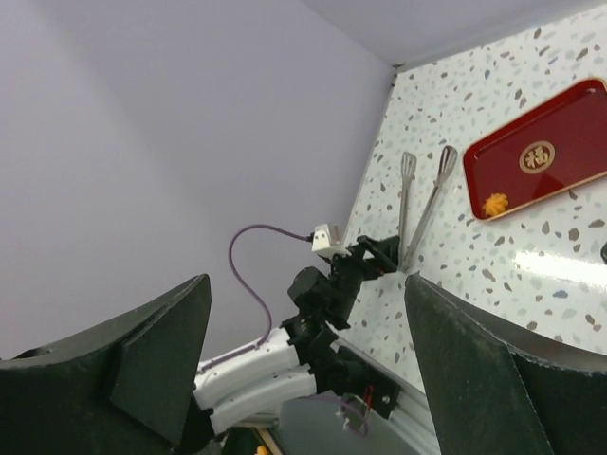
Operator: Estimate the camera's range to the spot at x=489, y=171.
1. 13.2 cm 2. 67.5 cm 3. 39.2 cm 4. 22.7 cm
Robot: 2
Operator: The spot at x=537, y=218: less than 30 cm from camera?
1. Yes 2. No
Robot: 2
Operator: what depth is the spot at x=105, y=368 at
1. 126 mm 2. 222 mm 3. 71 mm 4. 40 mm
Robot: 3
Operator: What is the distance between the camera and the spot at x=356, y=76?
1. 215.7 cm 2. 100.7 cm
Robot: 2
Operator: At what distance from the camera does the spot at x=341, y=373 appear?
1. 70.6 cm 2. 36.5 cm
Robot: 1
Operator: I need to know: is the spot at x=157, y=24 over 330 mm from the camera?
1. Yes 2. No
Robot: 1
